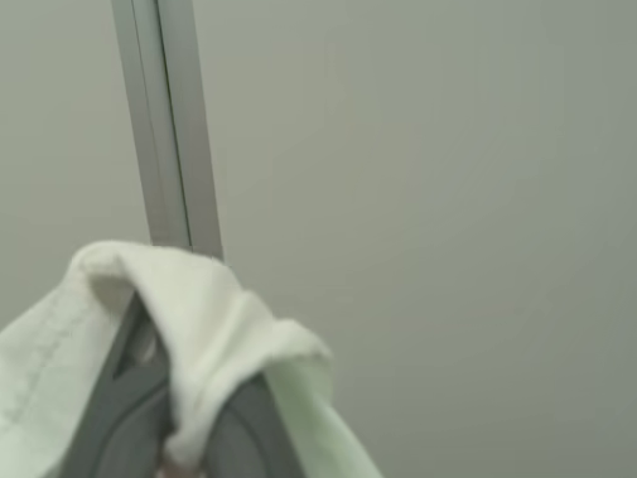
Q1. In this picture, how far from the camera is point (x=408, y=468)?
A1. Around 0.631 meters.

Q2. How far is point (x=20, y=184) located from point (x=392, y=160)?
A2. Around 0.345 meters, point to point.

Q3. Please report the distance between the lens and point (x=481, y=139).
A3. Close to 0.527 meters.

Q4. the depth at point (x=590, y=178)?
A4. Around 0.533 meters.

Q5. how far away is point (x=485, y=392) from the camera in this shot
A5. Looks like 0.598 meters.

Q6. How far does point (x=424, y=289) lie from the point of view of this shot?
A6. Maybe 0.570 meters.

